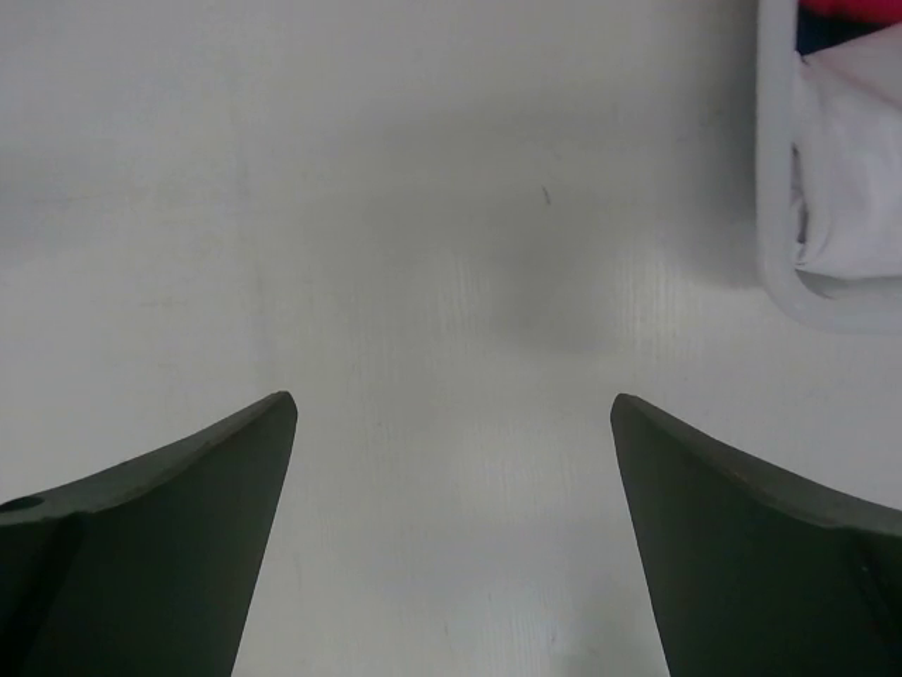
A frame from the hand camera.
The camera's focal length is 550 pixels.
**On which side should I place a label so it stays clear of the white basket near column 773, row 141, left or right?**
left

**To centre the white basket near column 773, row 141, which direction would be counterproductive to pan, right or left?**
left

